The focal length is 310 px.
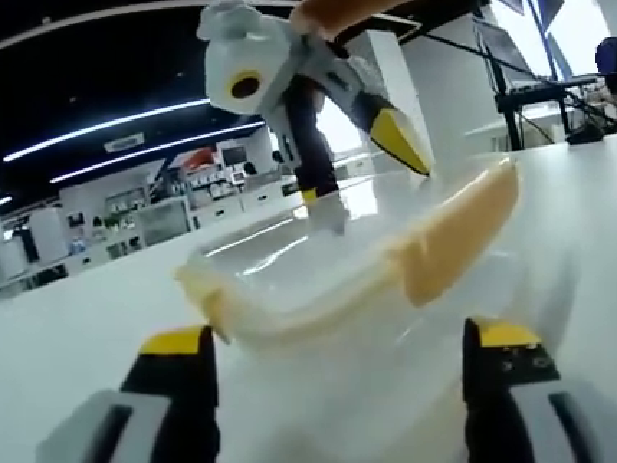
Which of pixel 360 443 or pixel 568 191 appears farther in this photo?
pixel 568 191

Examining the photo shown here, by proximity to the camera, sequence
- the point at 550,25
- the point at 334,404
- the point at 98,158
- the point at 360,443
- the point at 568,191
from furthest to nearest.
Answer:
the point at 98,158
the point at 550,25
the point at 568,191
the point at 334,404
the point at 360,443

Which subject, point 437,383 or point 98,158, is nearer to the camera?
point 437,383

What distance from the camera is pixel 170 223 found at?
2125mm

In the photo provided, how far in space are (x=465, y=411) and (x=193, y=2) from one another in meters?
3.314

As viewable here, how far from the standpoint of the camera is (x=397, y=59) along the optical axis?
420.3cm

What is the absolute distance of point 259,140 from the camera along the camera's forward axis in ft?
18.592

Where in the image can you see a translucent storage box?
(355,273)

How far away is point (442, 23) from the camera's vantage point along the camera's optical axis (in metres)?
3.881

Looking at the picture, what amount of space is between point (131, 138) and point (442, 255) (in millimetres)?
6142

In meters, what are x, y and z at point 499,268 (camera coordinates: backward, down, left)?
(-0.195, 0.033, -0.142)

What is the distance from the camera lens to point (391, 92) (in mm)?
4138

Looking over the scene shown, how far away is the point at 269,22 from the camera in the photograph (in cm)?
20.0

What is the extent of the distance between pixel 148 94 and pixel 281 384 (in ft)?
15.811

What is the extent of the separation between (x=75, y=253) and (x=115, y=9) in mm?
2186

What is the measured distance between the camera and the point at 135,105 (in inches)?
155.01

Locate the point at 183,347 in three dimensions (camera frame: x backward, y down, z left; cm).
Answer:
(-9.3, 4.1, 4.3)

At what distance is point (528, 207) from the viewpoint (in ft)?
0.886
